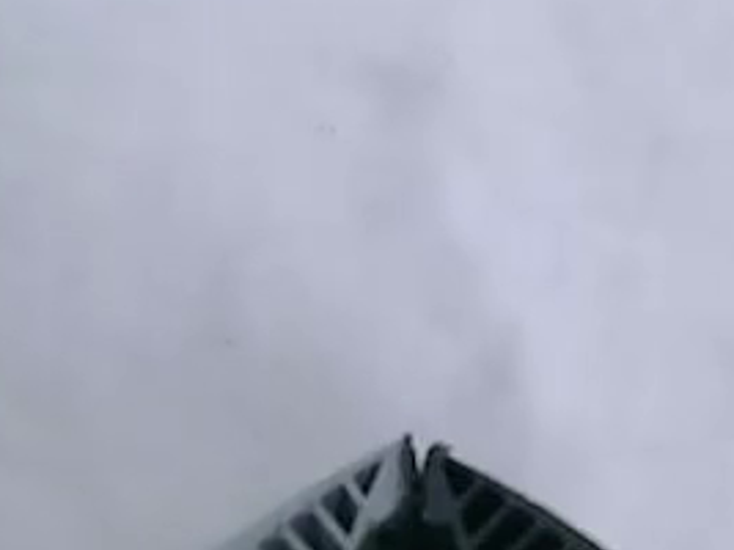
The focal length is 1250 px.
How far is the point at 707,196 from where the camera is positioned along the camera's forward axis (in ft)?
0.46

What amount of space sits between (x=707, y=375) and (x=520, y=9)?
4.7cm

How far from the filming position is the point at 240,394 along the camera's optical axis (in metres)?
0.15

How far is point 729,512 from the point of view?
14.1 cm

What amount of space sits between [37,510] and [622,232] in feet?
0.25

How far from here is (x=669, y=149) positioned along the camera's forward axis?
0.14 m

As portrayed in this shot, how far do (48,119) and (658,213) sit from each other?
0.234ft

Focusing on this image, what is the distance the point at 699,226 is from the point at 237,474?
0.06 m

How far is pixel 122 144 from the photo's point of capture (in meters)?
0.15

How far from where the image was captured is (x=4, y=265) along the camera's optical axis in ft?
0.49

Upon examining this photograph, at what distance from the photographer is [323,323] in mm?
146

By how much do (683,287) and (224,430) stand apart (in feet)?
0.18

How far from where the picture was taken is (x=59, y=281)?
150 mm

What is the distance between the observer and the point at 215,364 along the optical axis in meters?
0.15

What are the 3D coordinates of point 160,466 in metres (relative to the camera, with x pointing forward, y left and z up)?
(0.149, 0.024, -0.022)

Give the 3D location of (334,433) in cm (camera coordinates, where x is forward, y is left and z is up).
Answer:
(14.6, 0.4, -1.8)

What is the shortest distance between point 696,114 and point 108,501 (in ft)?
0.27

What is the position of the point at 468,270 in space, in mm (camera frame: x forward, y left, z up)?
(144, -12, 0)
